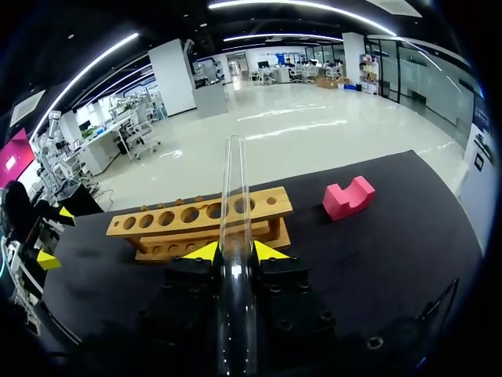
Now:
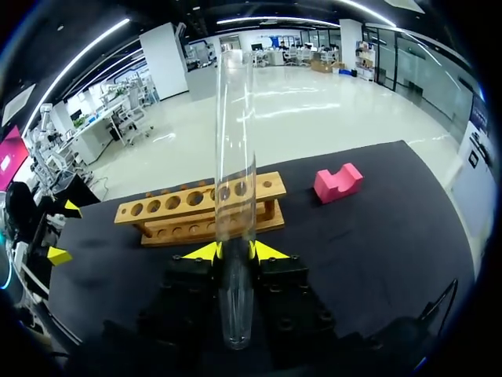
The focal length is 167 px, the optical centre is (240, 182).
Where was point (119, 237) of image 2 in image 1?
[113, 250]
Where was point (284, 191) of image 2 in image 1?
[290, 208]
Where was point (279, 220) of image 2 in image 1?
[285, 240]
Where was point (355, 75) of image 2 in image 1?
[360, 89]
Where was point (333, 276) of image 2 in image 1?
[344, 301]
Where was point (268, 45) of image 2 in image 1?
[274, 62]
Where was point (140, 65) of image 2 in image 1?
[148, 81]
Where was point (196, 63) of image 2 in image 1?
[204, 80]
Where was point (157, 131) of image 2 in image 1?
[164, 147]
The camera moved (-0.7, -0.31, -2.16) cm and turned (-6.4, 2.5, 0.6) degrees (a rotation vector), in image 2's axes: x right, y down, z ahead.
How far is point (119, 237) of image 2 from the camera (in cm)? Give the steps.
Match in image 1: (113, 250)
Lens distortion: too large to triangulate
Depth ≈ 25.8 cm
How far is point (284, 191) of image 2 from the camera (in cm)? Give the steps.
Match in image 1: (290, 208)
Lens distortion: small
Corrected for the turn = (290, 208) rotated by (6.4, -2.5, -0.6) degrees = (282, 188)
Parallax in y = 188 − 191 = -3 px, too small to triangulate
Depth ≈ 17.9 cm
